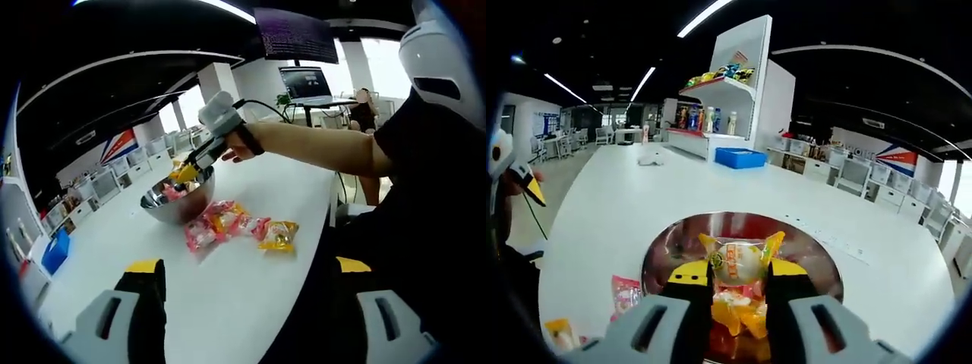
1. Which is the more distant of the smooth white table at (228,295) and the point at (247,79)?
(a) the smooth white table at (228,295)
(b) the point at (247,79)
(b)
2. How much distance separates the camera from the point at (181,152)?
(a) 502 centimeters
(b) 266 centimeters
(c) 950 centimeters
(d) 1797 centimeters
(b)
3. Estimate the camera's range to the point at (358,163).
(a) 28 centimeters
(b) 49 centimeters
(a)
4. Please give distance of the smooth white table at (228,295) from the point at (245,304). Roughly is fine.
3 centimeters
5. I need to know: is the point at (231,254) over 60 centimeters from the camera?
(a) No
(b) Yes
(a)
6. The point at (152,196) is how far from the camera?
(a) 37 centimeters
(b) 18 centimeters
(a)
